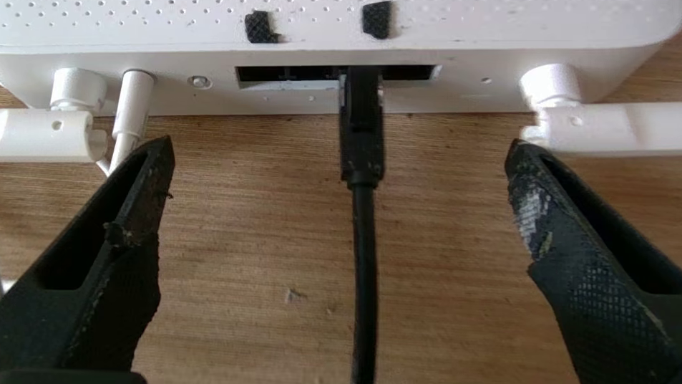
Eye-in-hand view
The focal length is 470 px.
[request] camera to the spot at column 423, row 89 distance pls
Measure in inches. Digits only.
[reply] 5.4
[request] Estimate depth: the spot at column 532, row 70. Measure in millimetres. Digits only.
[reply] 127
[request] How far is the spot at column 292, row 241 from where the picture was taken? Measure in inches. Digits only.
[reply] 5.6
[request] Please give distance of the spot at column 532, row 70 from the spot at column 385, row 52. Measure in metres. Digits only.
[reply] 0.042
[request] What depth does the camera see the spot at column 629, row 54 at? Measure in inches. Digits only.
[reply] 4.8
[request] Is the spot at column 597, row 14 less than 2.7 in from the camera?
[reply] Nope
